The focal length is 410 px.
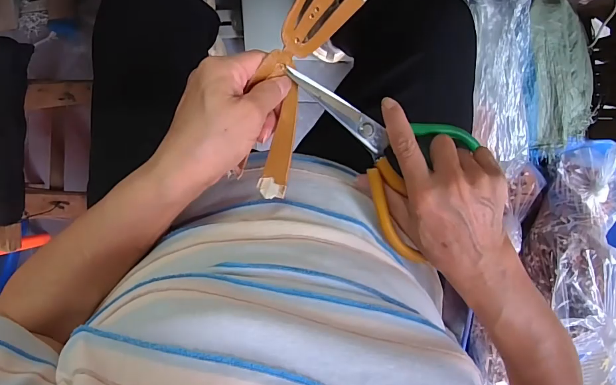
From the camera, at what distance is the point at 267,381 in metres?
0.177

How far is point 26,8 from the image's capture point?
0.824 meters

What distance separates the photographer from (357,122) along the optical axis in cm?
30.0

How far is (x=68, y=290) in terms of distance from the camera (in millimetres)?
234

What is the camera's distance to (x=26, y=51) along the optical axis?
486 mm

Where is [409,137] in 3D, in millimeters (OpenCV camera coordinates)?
(74, -37, 287)

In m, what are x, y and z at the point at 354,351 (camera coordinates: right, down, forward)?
(0.028, 0.080, 0.199)

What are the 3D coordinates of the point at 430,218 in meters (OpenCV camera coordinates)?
(0.086, 0.017, 0.273)

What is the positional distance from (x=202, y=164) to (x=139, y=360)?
0.128m

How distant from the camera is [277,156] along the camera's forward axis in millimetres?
286

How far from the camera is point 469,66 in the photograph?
0.440m

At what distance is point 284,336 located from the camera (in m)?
0.191

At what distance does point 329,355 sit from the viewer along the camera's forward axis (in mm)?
194
